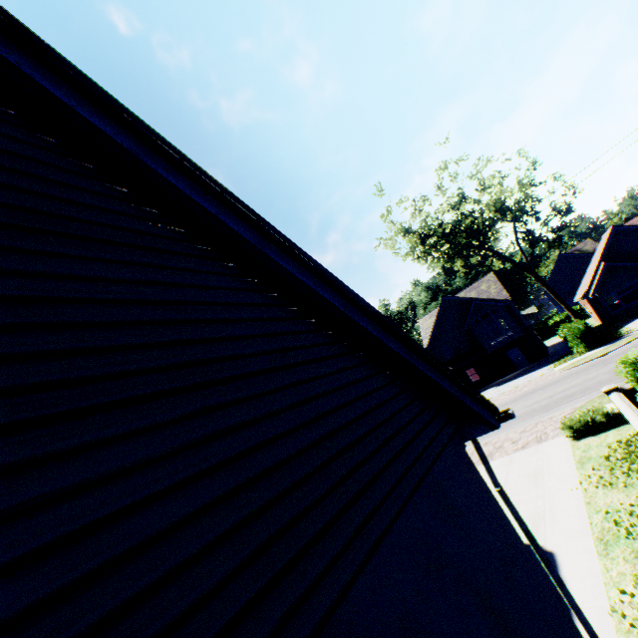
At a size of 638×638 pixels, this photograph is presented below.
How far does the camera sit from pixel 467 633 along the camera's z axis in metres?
2.38

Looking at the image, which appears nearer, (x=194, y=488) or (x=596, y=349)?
(x=194, y=488)

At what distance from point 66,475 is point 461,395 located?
4.05m

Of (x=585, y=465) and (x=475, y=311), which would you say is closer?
(x=585, y=465)

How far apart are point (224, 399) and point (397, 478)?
1.79m

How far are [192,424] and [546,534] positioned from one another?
30.1 feet

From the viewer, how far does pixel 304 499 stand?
2043 millimetres

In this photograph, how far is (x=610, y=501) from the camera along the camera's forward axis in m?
7.24

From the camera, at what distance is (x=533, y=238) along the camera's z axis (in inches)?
1039

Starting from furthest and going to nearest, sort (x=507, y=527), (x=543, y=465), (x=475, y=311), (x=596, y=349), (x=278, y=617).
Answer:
(x=475, y=311), (x=596, y=349), (x=543, y=465), (x=507, y=527), (x=278, y=617)

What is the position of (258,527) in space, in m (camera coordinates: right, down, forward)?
(-0.33, 1.14, 1.74)

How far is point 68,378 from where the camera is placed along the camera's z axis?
4.94 ft

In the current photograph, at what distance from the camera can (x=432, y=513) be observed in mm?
2926

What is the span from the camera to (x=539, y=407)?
1719cm

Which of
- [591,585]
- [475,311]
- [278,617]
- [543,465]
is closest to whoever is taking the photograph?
[278,617]

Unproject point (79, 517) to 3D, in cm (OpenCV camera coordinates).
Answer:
(-95, 79, 126)

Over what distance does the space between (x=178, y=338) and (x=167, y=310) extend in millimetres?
219

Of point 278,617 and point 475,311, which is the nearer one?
point 278,617

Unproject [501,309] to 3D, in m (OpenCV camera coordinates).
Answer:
(19.84, -1.03, 34.59)

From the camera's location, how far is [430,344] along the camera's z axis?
130ft

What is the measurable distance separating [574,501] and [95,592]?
34.2 feet

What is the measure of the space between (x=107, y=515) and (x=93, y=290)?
1190 mm

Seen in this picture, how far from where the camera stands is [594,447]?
1000 cm
